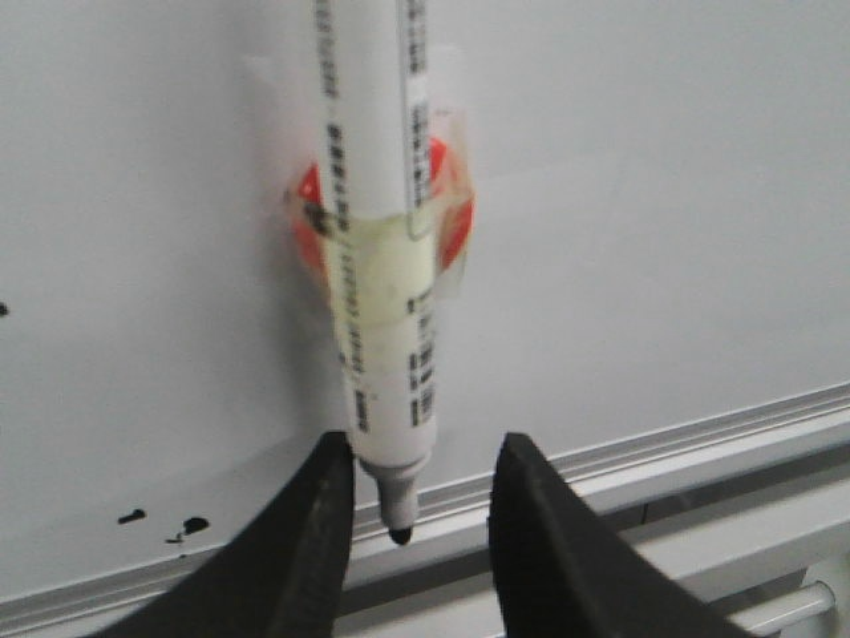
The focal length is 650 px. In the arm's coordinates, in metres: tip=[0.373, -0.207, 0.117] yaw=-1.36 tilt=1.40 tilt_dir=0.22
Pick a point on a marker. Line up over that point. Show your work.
Marker: pixel (379, 266)
Going straight down, the gripper lands at: (423, 478)
Error right in the picture ~ -0.005 m
Error up in the picture ~ -0.004 m
Picture right, in the arm's axes = (cos(yaw), sin(yaw)) = (cos(-1.36), sin(-1.36)) = (0.209, -0.978)
Picture up, in the arm's axes = (-sin(yaw), cos(yaw)) = (0.978, 0.209)
Move = error right * picture right + error up * picture up = -0.005 * (0.209, -0.978) + (-0.004) * (0.978, 0.209) = (-0.005, 0.004) m
Goal = tip + move = (0.373, -0.207) + (-0.005, 0.004) = (0.368, -0.203) m
Distance to move = sqrt((-0.005)**2 + 0.004**2) = 0.006 m
Lined up before the move (within 0.02 m)? 0.006 < 0.02, so yes
